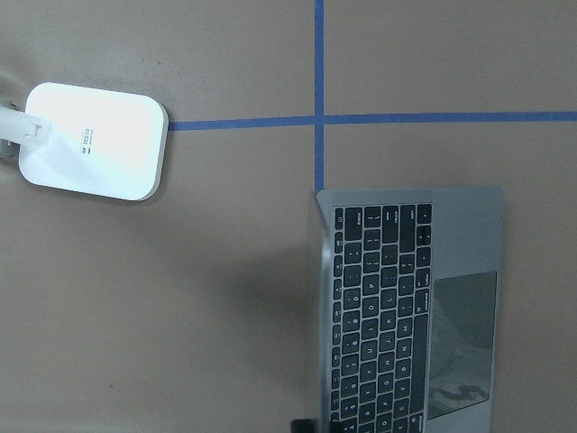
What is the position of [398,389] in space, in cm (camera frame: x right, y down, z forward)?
(10.4, 16.3, 39.9)

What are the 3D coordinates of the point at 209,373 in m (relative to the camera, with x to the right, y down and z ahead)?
(-0.090, 0.178, 0.481)

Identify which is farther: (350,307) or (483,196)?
(483,196)

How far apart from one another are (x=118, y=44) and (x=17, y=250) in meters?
0.276

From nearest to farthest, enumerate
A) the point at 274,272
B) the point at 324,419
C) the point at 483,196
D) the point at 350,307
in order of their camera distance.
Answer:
the point at 324,419 → the point at 350,307 → the point at 483,196 → the point at 274,272

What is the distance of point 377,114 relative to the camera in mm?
454

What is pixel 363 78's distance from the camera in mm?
455

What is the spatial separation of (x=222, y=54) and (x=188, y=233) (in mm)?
207

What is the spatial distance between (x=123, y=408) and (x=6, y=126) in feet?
1.114

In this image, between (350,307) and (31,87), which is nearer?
(350,307)

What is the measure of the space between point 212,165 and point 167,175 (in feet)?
0.180

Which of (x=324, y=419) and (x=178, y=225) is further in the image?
(x=178, y=225)

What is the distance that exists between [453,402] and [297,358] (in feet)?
0.546

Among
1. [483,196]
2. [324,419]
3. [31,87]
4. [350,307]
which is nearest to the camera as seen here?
[324,419]

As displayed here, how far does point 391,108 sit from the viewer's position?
1.481ft

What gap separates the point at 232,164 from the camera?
474 mm

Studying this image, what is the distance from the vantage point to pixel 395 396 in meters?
0.398

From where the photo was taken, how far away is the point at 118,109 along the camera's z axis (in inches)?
18.60

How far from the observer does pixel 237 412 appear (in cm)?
47.7

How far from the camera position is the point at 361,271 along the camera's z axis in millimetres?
373

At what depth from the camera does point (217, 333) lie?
0.479 meters

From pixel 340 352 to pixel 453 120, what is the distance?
26.7cm

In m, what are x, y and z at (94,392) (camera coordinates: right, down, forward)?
(-0.232, 0.208, 0.498)
